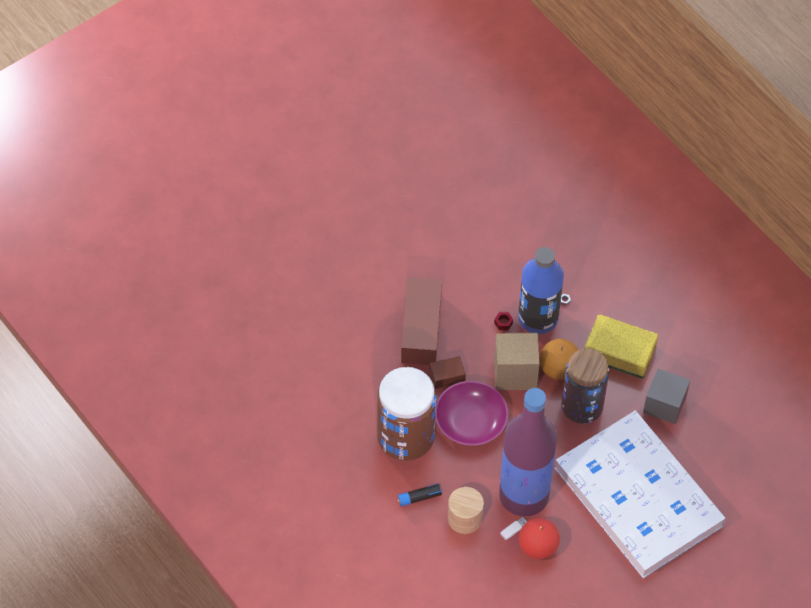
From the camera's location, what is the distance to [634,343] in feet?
12.521

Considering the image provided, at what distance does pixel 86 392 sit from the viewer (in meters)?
3.805

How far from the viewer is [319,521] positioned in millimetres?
3695

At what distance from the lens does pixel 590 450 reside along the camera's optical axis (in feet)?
12.236

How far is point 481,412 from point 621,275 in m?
0.338

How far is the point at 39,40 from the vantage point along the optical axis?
16.521 feet

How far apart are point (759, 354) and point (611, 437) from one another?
29.4 centimetres

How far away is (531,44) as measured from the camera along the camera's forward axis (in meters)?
4.161

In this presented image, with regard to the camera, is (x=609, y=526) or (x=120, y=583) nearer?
(x=609, y=526)

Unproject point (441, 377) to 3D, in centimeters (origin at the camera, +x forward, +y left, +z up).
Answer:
(379.6, -5.5, -11.4)

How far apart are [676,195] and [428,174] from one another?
40.4 centimetres

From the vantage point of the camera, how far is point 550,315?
382.5 cm

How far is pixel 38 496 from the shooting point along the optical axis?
4500mm

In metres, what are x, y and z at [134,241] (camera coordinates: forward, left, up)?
(3.949, 0.433, 0.099)

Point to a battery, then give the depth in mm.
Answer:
(419,495), 3700 mm

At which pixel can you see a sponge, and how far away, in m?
[623,344], 3.815 m

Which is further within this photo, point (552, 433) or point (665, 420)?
point (665, 420)

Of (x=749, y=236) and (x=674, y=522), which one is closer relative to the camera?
(x=674, y=522)

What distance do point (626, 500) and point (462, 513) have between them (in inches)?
9.83
